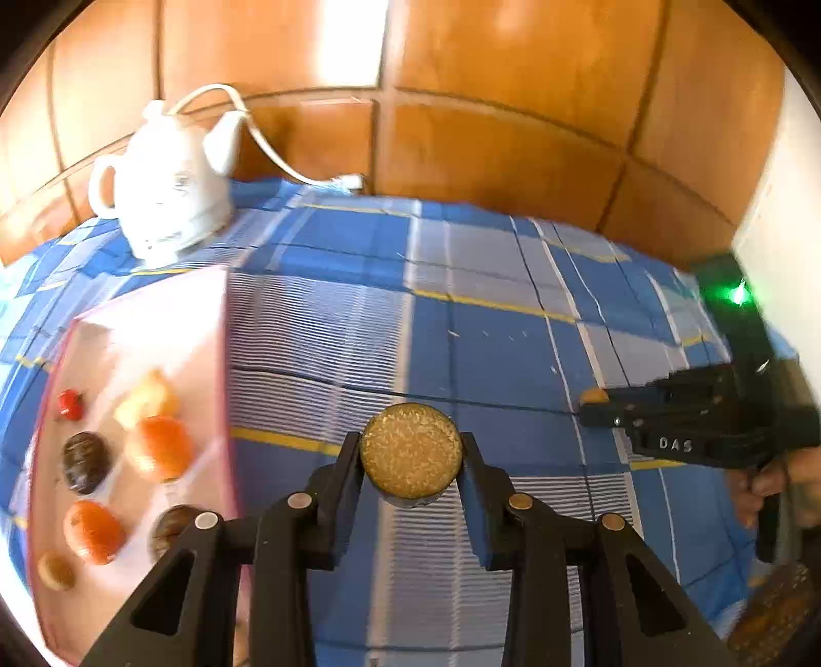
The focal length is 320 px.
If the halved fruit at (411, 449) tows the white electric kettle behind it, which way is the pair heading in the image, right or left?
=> right
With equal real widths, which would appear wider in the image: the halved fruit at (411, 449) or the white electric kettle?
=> the halved fruit
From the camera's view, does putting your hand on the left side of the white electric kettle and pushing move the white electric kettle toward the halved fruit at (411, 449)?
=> yes
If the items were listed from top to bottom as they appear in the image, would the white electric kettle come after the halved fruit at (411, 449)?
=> no
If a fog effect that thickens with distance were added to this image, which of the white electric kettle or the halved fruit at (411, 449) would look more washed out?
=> the white electric kettle
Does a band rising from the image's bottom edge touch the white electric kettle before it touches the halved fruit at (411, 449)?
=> no
